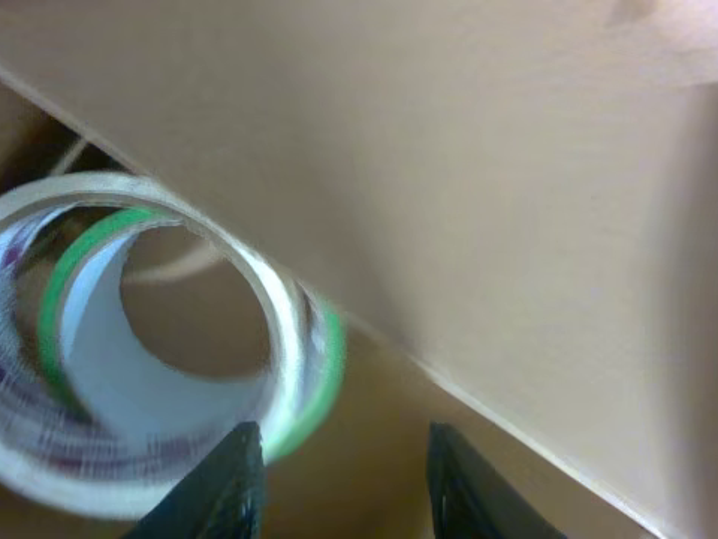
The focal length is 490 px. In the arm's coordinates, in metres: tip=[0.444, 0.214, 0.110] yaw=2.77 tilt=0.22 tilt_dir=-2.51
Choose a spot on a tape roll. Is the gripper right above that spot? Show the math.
Tape roll: at (50, 451)
Spot straight below the gripper: (328, 346)
Offset right in the picture ≈ -0.082 m
Offset up in the picture ≈ -0.029 m
Picture right, in the arm's axes = (cos(yaw), sin(yaw)) = (cos(2.77), sin(2.77)) = (-0.932, 0.363)
Picture up, in the arm's axes = (-sin(yaw), cos(yaw)) = (-0.363, -0.932)
Move = offset right × picture right + offset up × picture up = -0.082 × (-0.932, 0.363) + (-0.029) × (-0.363, -0.932) = (0.087, -0.003) m
New position = tip + move = (0.444, 0.214) + (0.087, -0.003) = (0.531, 0.211) m
Length of the move = √(0.087² + (-0.003)²) = 0.087 m
Lined up (within 0.02 m)? 0.087 ≥ 0.02, so no
